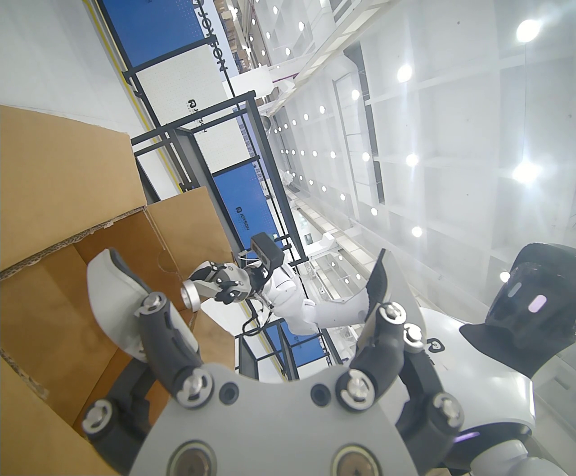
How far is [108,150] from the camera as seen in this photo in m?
0.270

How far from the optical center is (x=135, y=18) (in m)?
2.135

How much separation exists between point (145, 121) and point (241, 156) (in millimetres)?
1198

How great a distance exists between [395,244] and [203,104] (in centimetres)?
570.1

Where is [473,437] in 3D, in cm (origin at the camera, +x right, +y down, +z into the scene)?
(31.8, 31.2, 30.1)

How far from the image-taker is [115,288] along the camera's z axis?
0.285ft

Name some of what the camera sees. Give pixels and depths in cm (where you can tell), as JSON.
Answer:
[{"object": "box", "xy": [54, 305], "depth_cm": 30.1}, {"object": "ring", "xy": [190, 295]}]

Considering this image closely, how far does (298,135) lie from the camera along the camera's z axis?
25.557ft

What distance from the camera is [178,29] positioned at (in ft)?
7.332

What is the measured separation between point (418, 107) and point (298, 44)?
3747mm

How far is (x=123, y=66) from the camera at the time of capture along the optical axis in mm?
2329

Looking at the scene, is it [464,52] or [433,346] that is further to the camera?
[464,52]

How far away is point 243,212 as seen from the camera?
2987 millimetres

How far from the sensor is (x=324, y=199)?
798.0 cm

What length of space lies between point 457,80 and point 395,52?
1384 millimetres

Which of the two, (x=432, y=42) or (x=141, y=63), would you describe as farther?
(x=432, y=42)

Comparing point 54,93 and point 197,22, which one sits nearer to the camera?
point 54,93

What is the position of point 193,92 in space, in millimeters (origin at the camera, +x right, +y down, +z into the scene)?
(-968, -1774, 2482)
